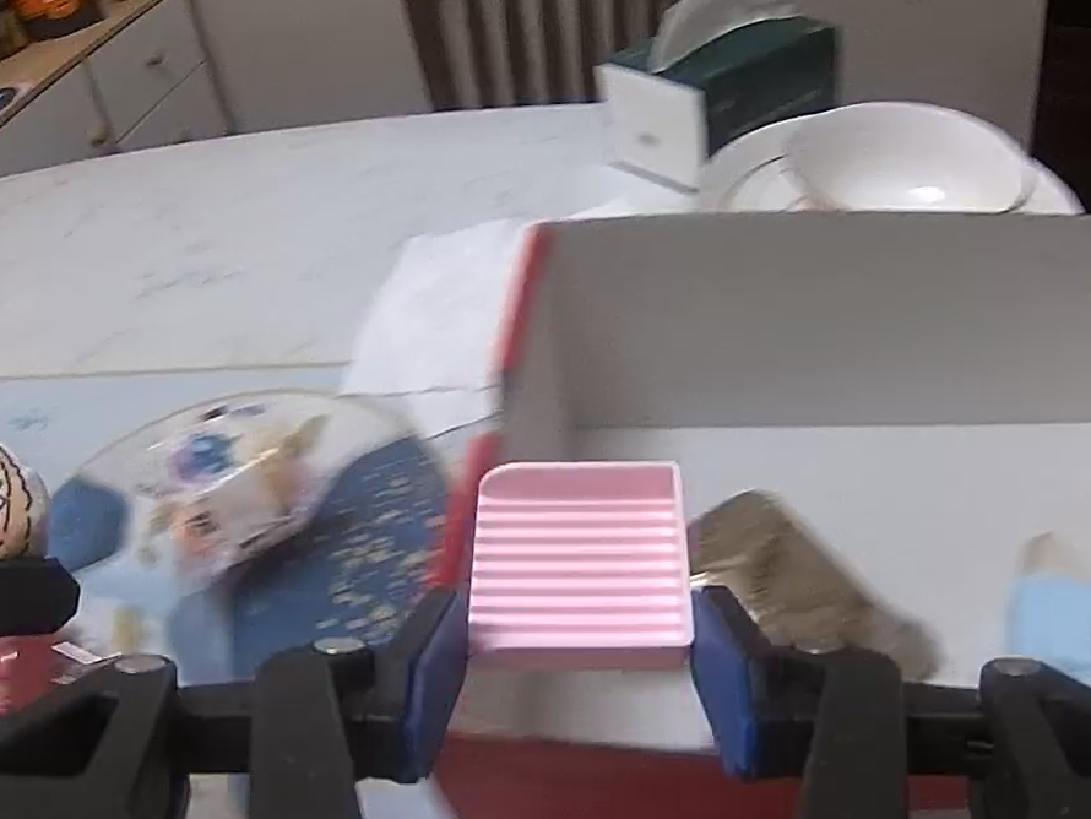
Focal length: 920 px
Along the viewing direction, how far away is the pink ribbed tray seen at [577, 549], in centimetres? 16.2
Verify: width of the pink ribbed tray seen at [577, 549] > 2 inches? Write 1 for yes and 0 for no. 0
